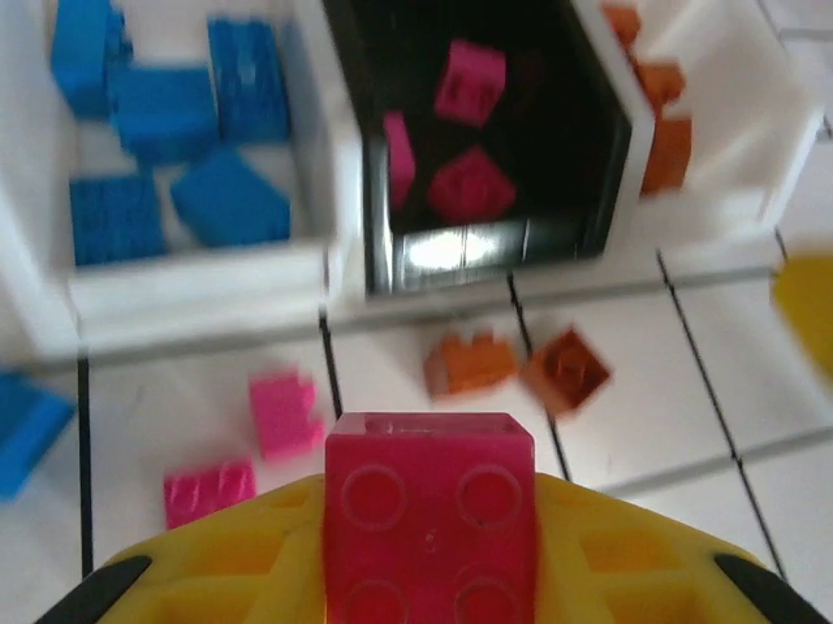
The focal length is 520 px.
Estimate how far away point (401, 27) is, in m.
0.297
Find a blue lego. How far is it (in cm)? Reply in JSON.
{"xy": [232, 208], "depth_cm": 21.2}
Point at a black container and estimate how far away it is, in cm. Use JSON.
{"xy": [556, 133], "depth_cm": 25.4}
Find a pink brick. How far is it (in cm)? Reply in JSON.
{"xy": [473, 85], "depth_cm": 27.8}
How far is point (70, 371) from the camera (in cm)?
20.7
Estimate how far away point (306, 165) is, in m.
0.234
